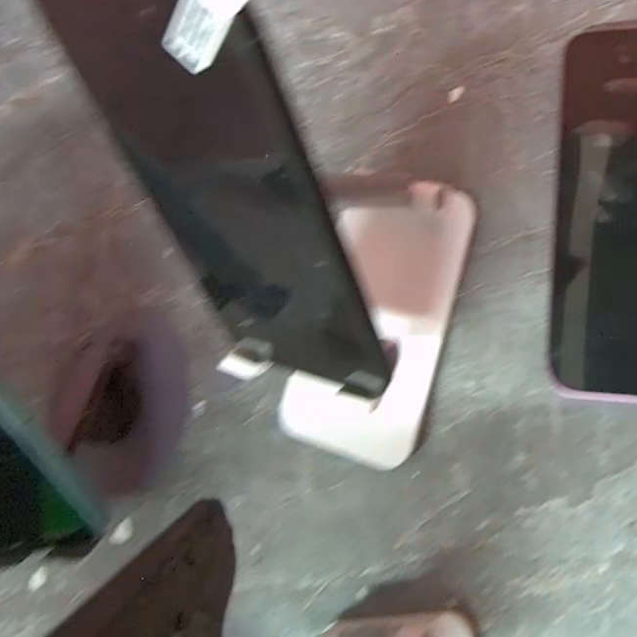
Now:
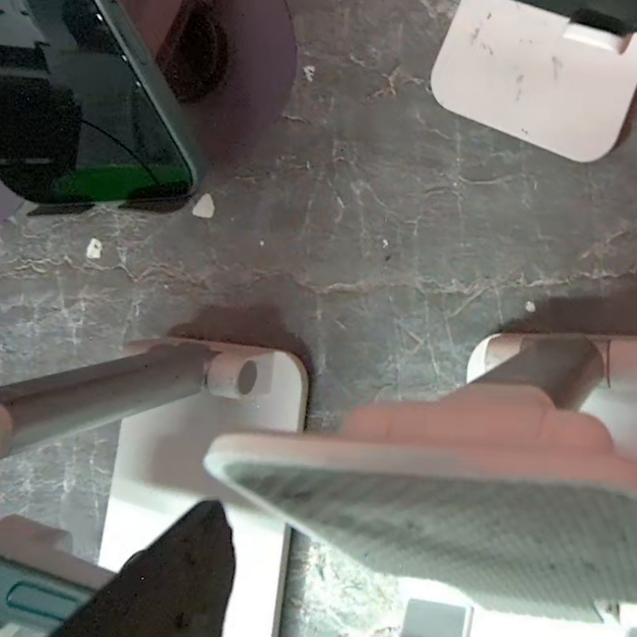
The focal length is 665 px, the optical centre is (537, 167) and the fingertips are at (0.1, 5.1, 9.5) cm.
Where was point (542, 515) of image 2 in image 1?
out of view
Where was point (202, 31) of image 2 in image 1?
[120, 383]
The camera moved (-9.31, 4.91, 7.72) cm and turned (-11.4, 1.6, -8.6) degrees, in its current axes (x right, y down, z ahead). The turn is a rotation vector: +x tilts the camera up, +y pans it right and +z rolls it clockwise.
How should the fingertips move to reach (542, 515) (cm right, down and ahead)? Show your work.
Same point in image 1: out of view, so can't triangulate
Estimated depth ≈ 9.1 cm
Right of the camera ≈ 0.1 cm
Down from the camera ≈ 4.5 cm
Offset = (right, down, depth) − fingertips = (0.1, 4.5, 9.1) − (0.1, 5.1, 9.5) = (0.0, -0.6, -0.4) cm
Is that point where the fingertips would close? yes
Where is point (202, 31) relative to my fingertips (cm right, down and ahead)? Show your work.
Same point in image 1: (120, 383)
Lens distortion: small, but non-square pixels can throw off triangulation
Estimated depth ≈ 24.7 cm
Right of the camera ≈ -12.4 cm
Down from the camera ≈ -4.7 cm
Offset = (right, down, depth) − fingertips = (-12.4, -4.7, 24.7) − (0.1, 5.1, 9.5) = (-12.5, -9.8, 15.2) cm
Is that point where the fingertips would close? no
